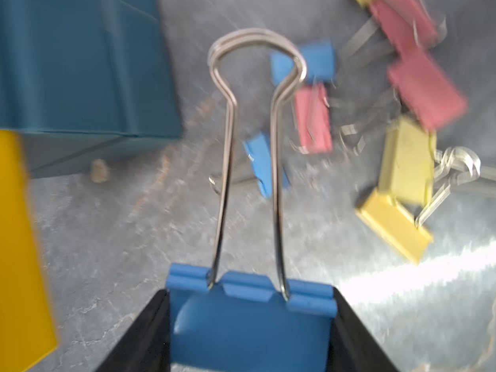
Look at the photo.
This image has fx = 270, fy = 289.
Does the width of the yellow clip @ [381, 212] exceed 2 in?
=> No
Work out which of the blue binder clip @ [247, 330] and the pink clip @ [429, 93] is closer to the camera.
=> The blue binder clip
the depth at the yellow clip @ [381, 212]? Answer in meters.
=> 0.205 m
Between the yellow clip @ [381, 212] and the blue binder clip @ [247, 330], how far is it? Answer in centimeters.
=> 16.2 cm
